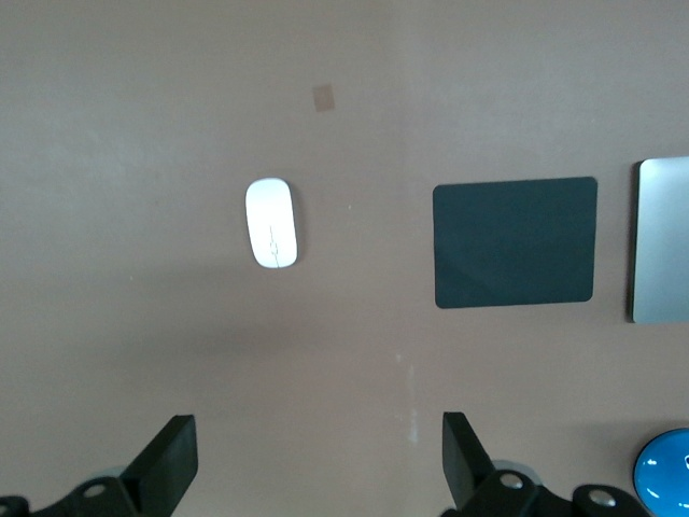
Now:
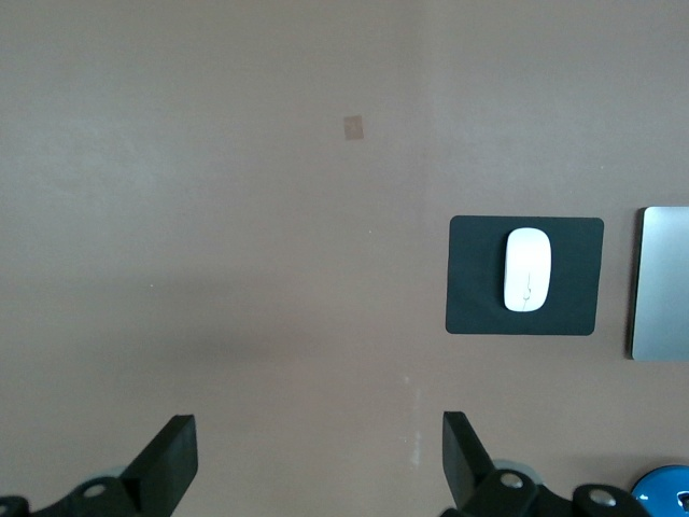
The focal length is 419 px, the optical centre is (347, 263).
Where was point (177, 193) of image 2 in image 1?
[147, 181]
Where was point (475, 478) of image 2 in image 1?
on the gripper
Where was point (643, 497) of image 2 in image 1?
[650, 462]
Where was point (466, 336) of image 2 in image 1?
[458, 310]
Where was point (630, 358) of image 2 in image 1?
[631, 321]
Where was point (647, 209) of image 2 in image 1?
[644, 163]
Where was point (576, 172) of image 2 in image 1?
[565, 129]
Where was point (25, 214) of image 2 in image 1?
out of view
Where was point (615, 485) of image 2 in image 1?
[620, 452]
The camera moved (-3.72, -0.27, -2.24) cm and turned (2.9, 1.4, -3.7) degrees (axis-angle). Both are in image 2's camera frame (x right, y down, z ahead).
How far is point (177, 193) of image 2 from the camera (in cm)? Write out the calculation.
In image 1: (147, 181)
Lens distortion: small
With the camera's turn undone = (147, 181) rotated by (-2.9, -1.4, 3.7) degrees = (141, 189)
Disparity in x = 141 - 177 = -36 px
Pixels from centre = 141 - 347 = -206 px
Depth = (focal length * move right - pixels from centre * move ahead) / disparity = (419 * (-3.72) - (-206) * (-2.24)) / (-36) = (-1558.68 - 461.44) / (-36) = -2020.12 / (-36) = 56.1 cm
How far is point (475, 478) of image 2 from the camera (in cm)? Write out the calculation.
In image 1: it moves with the camera, so can't triangulate
Depth by eye ≈ 11.3 cm
